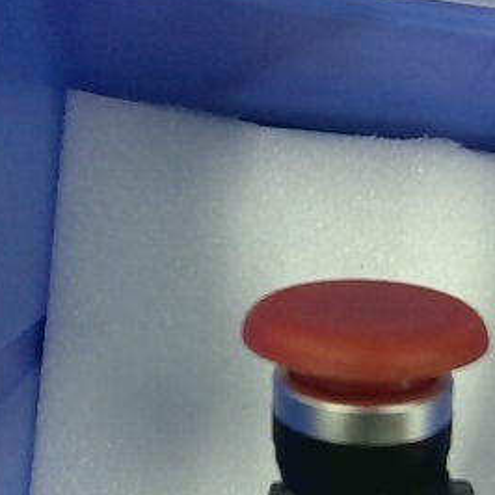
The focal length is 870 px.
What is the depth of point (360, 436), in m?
0.139
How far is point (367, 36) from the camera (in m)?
0.167
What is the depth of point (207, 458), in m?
0.212
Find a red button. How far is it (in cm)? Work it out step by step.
Location: (367, 332)
Edges: (244, 341), (488, 341)
Apparent span = 488 - 244 = 244 px
Actual span ~ 4.1 cm
Depth = focal length * actual span / apparent span = 870 * 4.1 / 244 = 14.6 cm
